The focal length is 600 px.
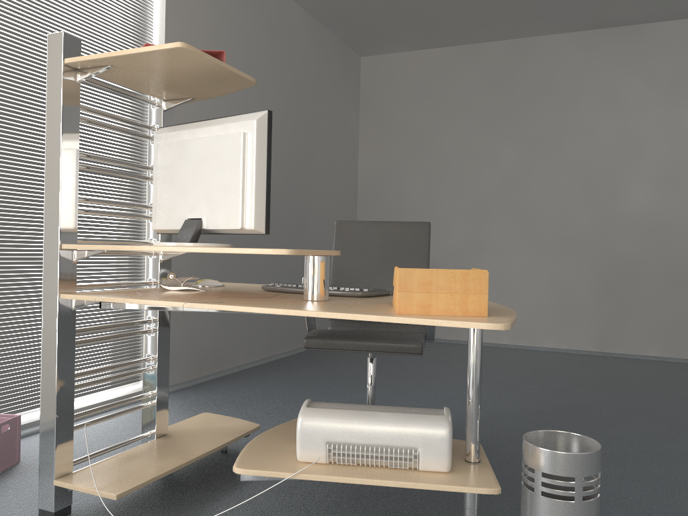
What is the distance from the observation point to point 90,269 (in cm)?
319

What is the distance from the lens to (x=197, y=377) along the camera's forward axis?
3.95 meters

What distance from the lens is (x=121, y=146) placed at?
3372mm

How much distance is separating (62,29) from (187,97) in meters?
1.22

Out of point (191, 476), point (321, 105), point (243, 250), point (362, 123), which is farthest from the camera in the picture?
point (362, 123)

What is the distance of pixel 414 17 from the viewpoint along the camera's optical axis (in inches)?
208

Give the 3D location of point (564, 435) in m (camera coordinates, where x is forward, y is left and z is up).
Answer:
(1.77, -0.66, -0.53)

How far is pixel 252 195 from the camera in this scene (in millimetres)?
1781

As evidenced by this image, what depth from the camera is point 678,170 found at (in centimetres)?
521

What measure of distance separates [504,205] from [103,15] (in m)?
3.94

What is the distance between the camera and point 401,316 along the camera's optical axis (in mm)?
1444

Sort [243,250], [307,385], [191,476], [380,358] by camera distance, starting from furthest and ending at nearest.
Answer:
1. [380,358]
2. [307,385]
3. [191,476]
4. [243,250]

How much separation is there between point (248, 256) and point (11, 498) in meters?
2.58

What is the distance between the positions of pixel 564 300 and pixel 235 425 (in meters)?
3.98

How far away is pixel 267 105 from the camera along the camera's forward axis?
15.3ft

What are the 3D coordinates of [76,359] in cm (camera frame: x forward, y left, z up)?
(312, 140, -53)

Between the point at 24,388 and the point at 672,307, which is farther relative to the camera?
the point at 672,307

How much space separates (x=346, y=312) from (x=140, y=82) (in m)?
1.18

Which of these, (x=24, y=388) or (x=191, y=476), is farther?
(x=24, y=388)

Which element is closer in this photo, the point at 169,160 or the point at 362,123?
the point at 169,160

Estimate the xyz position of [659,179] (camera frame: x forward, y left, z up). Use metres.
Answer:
(5.27, -2.79, 0.70)

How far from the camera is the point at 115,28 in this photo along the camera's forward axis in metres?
3.30

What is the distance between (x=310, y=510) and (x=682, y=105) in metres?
4.93
